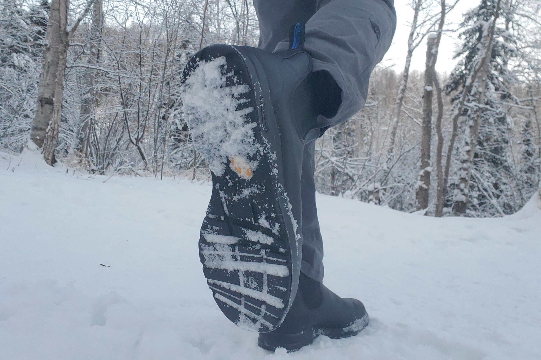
Input: Length of the straight line joining the winter boot seen at x=250, y=174 and the black rubber outsole seen at x=247, y=218? No need to be exact. Say it as you would aloud.
Output: five centimetres
Input: What is the length of the black rubber outsole seen at x=247, y=218 at its widest or tallest, whichever is longer? No need to be exact. Say it as you would aloud.
Output: thirty-one centimetres
Input: From this photo, how wide is the black rubber outsole seen at x=247, y=218? No need to be exact. Say it as you would aloud.
Output: nine centimetres
